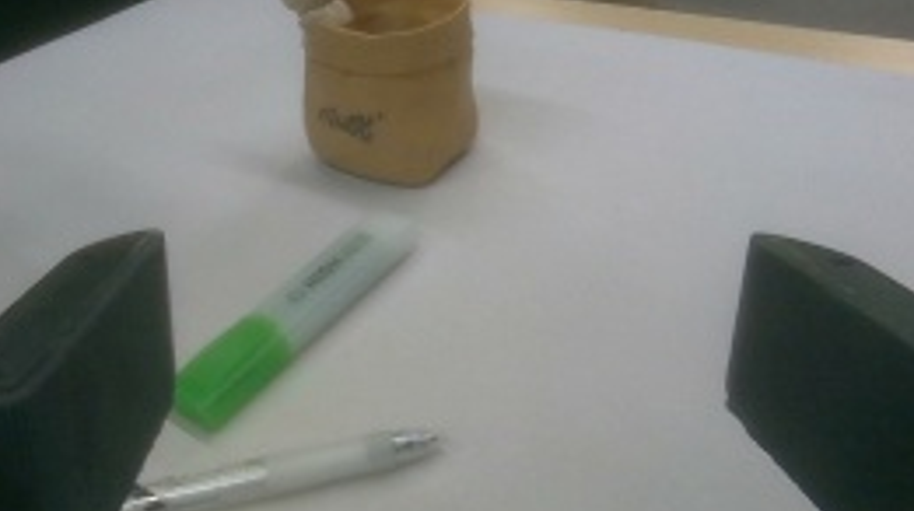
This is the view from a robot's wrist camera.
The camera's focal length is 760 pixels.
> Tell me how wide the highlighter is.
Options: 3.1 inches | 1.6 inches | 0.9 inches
0.9 inches
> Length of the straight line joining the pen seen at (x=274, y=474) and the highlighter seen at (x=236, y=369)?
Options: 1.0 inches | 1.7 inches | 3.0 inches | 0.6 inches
1.7 inches
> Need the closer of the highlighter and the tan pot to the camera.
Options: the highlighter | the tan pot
the highlighter
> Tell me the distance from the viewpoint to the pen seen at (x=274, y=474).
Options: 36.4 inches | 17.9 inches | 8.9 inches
8.9 inches
